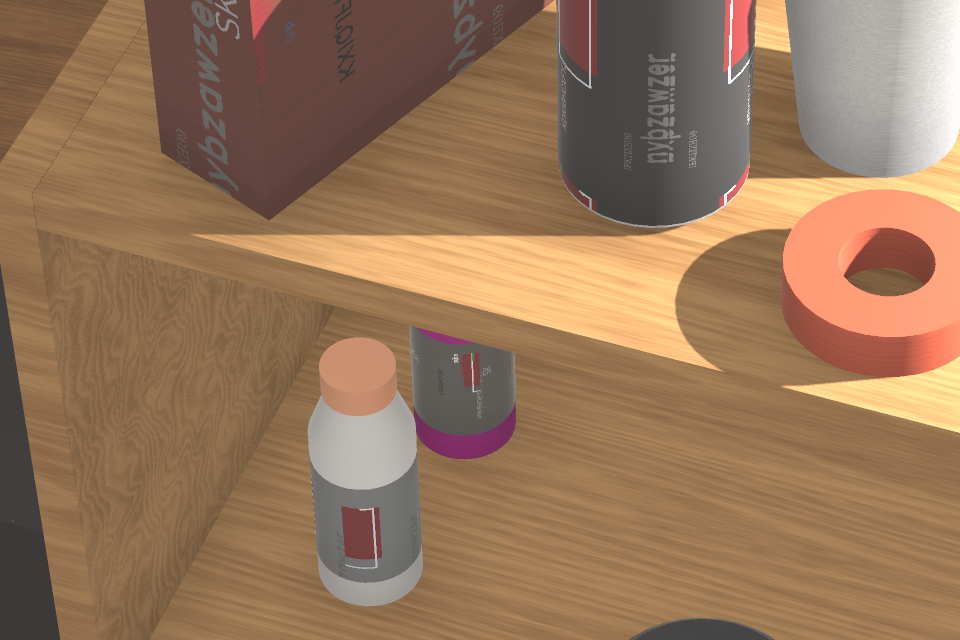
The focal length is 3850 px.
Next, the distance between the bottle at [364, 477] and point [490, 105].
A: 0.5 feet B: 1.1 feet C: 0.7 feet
C
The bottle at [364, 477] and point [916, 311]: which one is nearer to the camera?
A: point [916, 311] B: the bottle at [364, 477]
A
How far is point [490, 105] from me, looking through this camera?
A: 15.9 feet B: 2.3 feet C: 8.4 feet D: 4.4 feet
D
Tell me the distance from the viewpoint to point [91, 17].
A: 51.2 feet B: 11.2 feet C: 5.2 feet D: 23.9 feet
B
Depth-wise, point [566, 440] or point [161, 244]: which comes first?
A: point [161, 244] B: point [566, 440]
A
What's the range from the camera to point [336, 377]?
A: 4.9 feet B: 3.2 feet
A
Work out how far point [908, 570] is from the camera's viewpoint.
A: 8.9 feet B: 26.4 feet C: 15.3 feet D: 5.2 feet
D
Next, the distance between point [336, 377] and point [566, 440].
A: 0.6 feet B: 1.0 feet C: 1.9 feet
A
